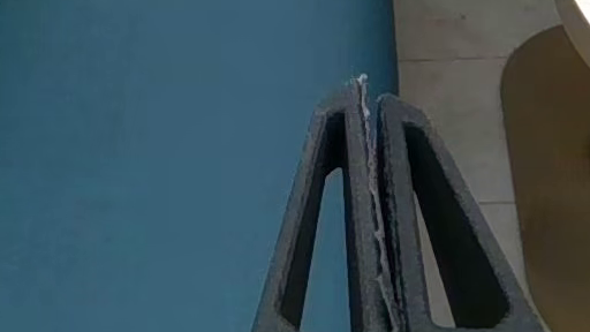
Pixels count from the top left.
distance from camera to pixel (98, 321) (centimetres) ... 57.3
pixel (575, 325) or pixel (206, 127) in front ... pixel (206, 127)
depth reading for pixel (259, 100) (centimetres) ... 71.0
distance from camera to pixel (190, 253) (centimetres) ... 60.4
